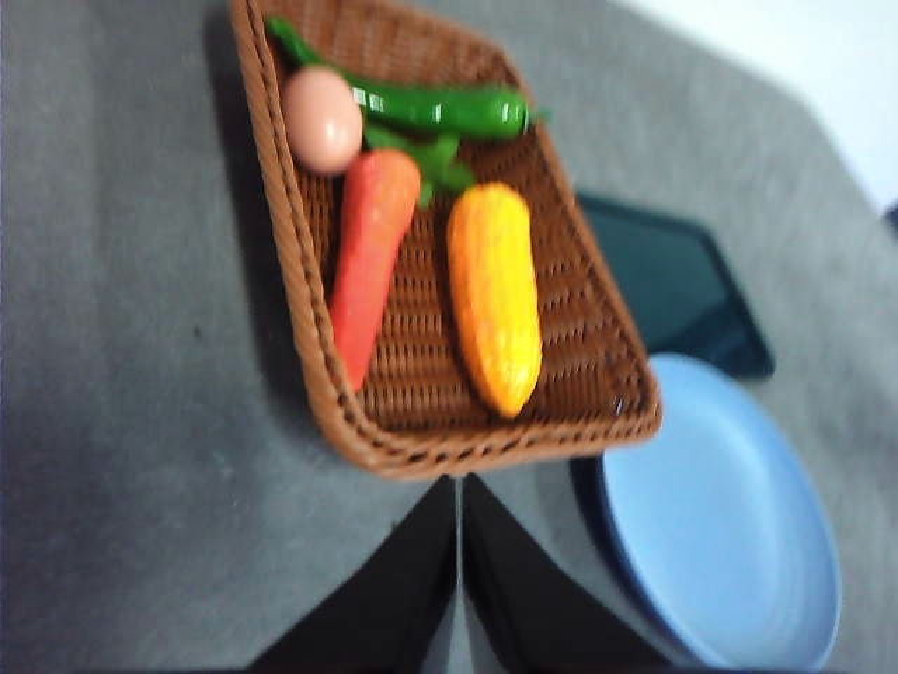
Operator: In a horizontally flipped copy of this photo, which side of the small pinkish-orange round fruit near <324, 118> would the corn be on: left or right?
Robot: left
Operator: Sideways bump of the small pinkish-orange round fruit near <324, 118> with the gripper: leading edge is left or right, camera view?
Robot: left
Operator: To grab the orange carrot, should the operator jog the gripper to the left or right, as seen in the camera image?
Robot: left
